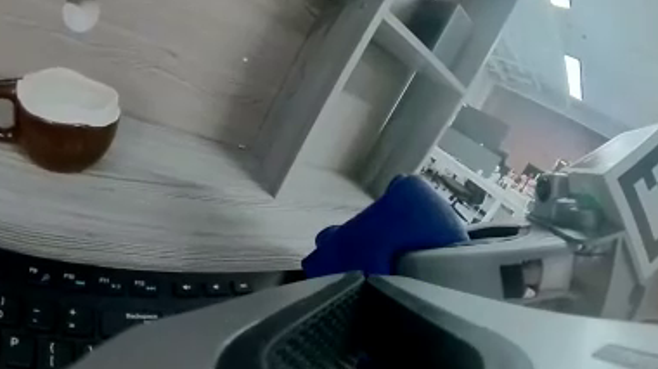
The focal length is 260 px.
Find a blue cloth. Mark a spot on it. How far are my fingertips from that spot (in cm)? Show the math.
Where the fingertips would meet: pixel (378, 270), depth ~ 11.0 cm
Blue cloth: pixel (409, 219), depth ~ 16.8 cm
Forward = object depth - fingertip depth = 16.8 - 11.0 = 5.8 cm
Right of the fingertips ~ 2.5 cm
Down from the fingertips ~ -0.7 cm
Distance = sqrt(forward**2 + right**2 + down**2) = sqrt(5.8**2 + 2.5**2 + (-0.7)**2) = 6.4 cm
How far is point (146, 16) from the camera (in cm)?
25.2
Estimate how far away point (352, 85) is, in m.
0.49
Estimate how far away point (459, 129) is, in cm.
288.5
